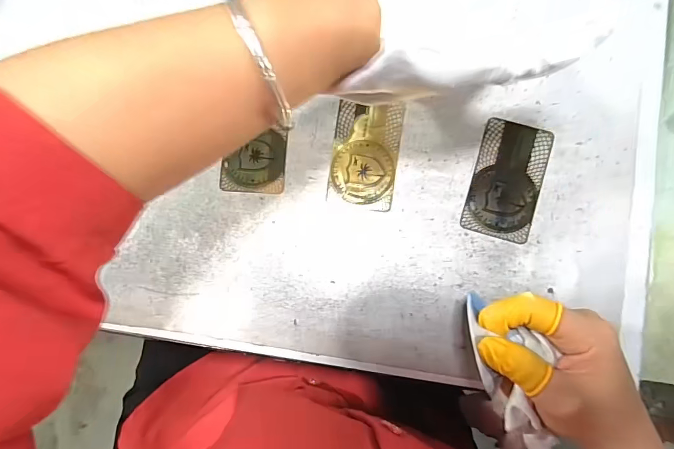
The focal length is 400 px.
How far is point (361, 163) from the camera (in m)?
0.298
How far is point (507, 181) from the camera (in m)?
0.290
